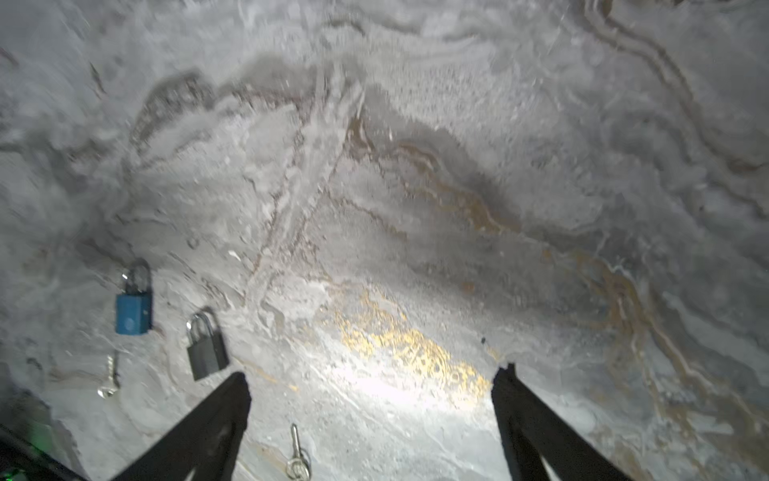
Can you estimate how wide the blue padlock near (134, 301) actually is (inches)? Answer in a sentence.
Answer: From the image, the width of the blue padlock near (134, 301) is estimated at 1.3 inches.
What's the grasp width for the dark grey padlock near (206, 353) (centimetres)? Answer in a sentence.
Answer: The physical width of the dark grey padlock near (206, 353) comes out to 3.0 centimetres.
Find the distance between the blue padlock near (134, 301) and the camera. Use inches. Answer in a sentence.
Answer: Relative to the camera, the blue padlock near (134, 301) sits at a depth of 10.0 inches.
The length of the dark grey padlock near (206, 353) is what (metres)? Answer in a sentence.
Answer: The estimated length of the dark grey padlock near (206, 353) is 0.053 metres.
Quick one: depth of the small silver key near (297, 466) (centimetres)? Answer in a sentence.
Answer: Measured from the camera, the small silver key near (297, 466) is 20.1 centimetres away.
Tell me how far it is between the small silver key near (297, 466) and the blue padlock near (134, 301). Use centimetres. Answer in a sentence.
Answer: The blue padlock near (134, 301) lies at a distance from the small silver key near (297, 466) of about 20.4 centimetres.
